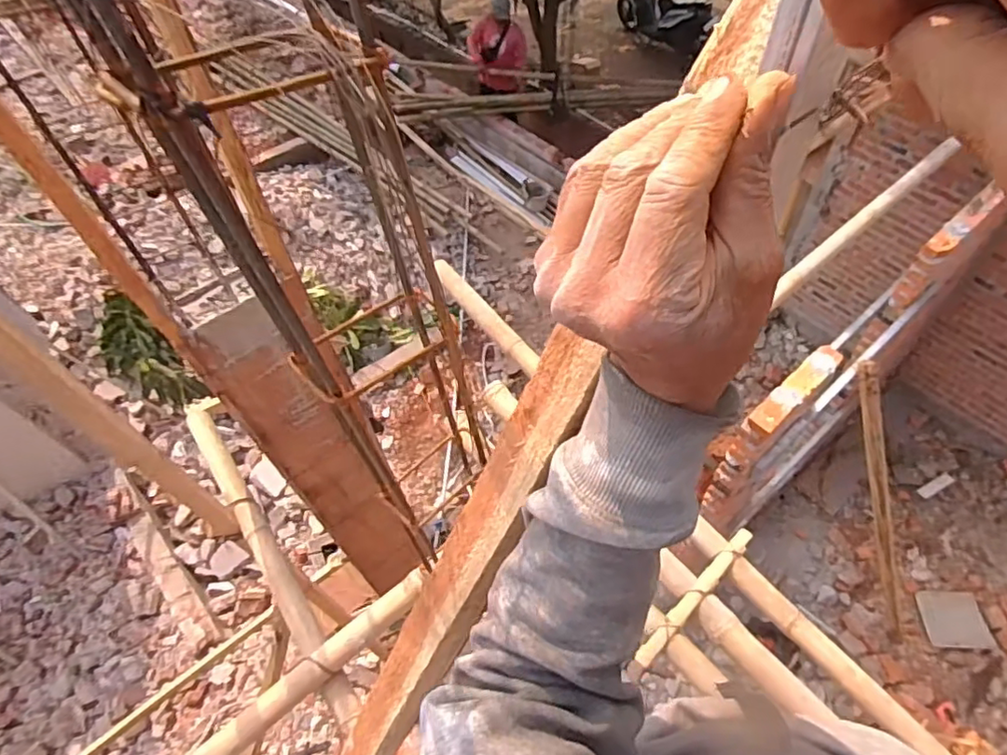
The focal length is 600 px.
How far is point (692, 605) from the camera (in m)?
1.355
